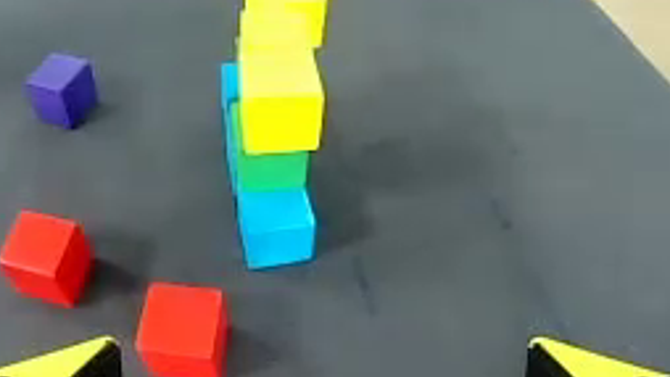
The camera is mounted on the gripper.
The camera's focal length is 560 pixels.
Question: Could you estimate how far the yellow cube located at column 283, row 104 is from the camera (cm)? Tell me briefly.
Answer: Close to 20.6 cm.

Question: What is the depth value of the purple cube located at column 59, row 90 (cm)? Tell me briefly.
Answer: Looks like 28.2 cm.

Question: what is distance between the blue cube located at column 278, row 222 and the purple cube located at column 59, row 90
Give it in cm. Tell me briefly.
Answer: Estimated: 15.2 cm.

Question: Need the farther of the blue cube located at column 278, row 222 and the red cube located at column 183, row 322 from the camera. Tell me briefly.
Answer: Farther: the blue cube

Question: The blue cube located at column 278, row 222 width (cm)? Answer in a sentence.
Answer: I'd say 3.2 cm.

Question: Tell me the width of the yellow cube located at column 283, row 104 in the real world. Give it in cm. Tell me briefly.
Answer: 3.0 cm, roughly.

